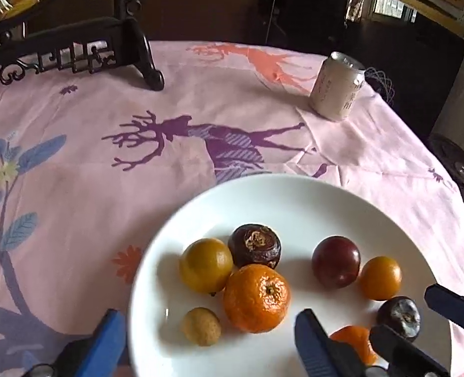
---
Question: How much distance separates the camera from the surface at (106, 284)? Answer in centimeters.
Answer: Around 19.8 cm

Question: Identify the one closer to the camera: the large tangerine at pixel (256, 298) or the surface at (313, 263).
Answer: The large tangerine at pixel (256, 298)

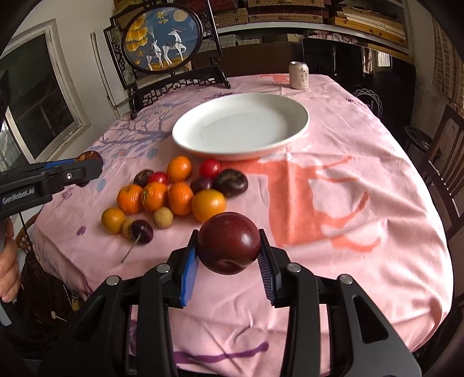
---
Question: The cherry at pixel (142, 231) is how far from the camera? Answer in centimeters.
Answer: Around 18.0 cm

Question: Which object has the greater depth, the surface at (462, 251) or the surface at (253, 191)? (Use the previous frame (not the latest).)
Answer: The surface at (462, 251)

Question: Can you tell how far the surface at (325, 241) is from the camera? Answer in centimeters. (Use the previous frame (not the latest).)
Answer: Around 22.1 cm

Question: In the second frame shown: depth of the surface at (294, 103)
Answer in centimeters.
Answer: Around 31.8 cm

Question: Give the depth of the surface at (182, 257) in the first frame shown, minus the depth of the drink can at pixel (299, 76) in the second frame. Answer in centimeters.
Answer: -24.4 cm

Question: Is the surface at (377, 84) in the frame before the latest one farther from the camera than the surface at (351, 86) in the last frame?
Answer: No

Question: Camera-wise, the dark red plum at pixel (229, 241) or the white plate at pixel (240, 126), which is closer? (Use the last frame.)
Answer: The dark red plum

